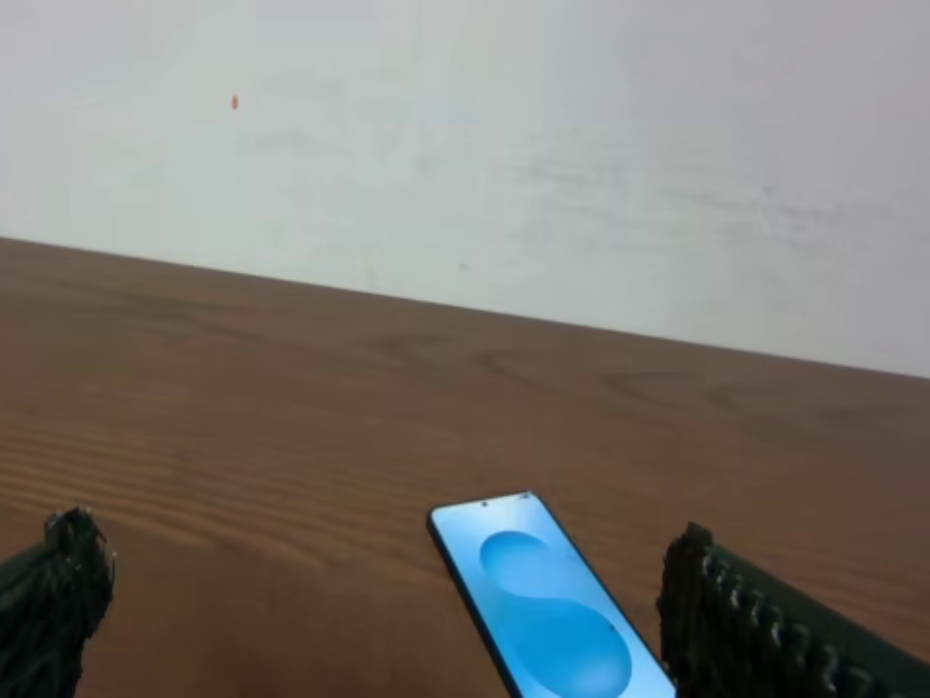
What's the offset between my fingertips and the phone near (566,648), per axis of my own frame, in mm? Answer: 88 mm to the right / 188 mm down / 136 mm forward
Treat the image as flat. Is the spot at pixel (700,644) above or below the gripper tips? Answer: below
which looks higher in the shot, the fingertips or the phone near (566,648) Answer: the fingertips
